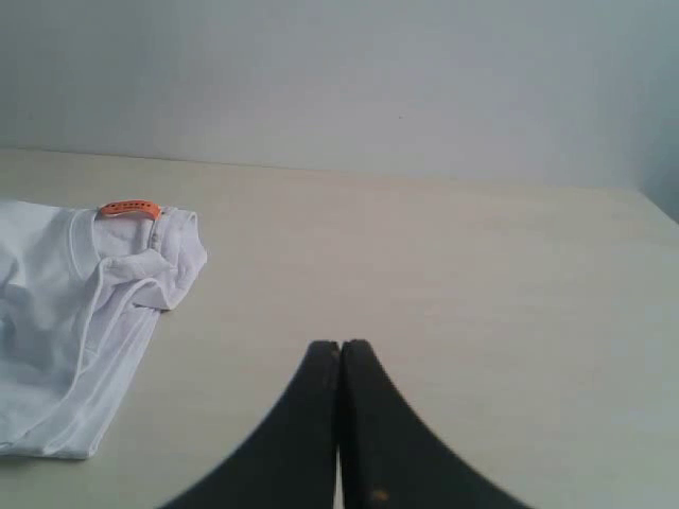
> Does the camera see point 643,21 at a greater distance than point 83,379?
yes
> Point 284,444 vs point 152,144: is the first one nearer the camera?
yes
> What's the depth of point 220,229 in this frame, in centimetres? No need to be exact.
51 cm
